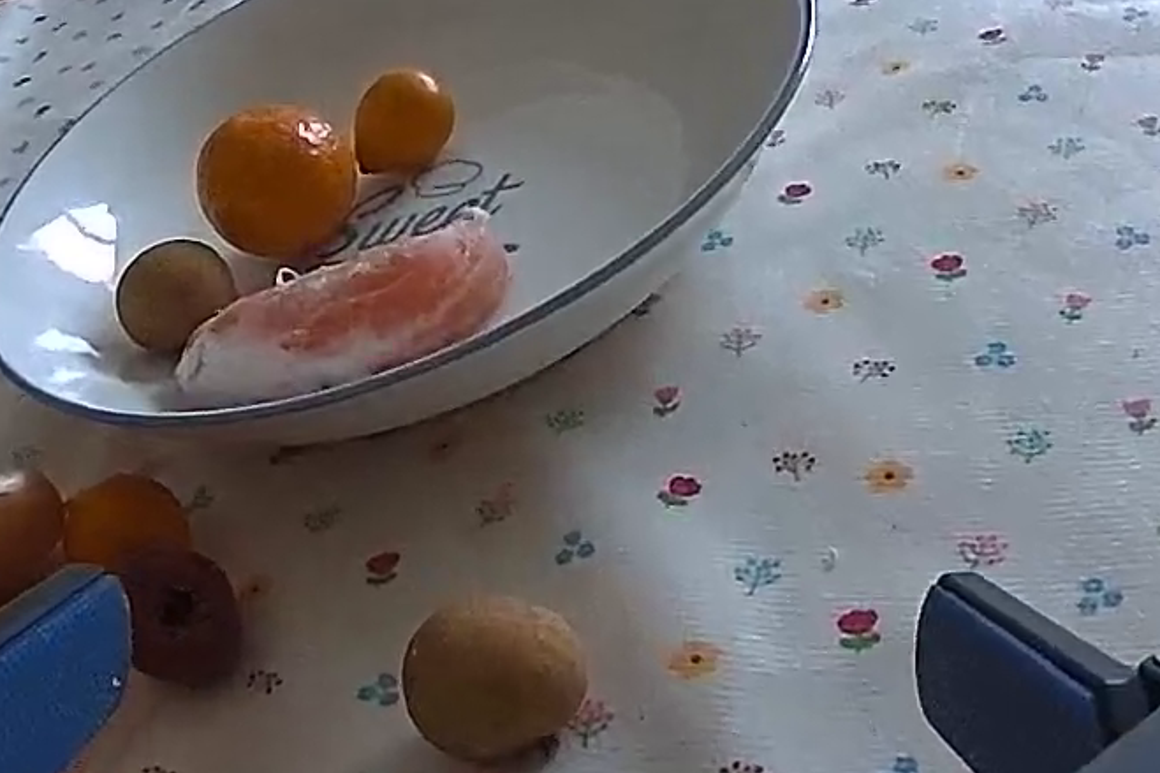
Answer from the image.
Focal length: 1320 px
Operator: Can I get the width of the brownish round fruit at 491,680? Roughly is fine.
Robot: About 3 cm, judging by the image.
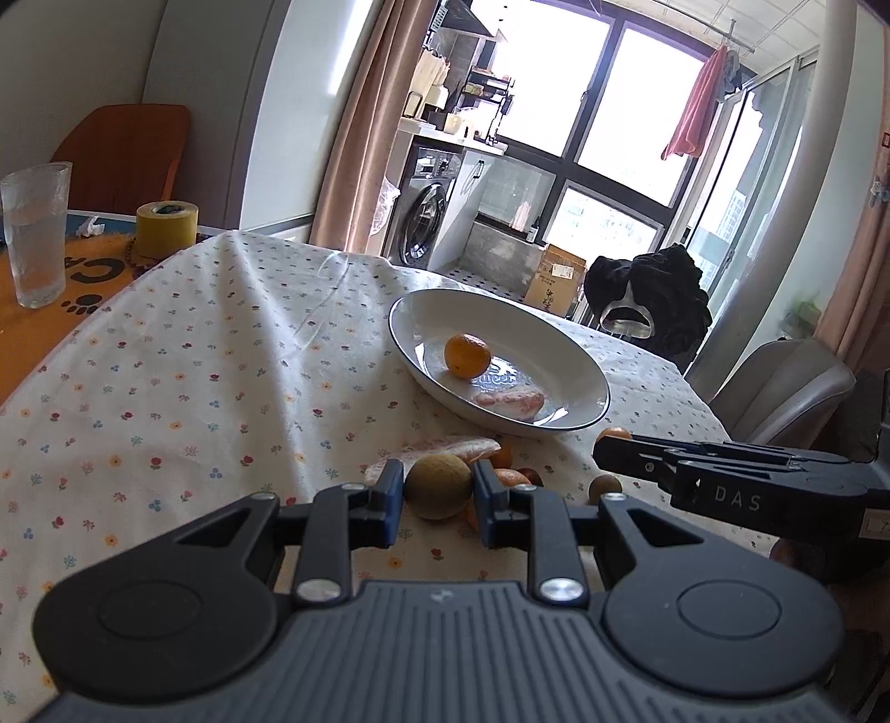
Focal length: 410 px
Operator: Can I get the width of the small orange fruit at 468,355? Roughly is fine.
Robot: About 4 cm, judging by the image.
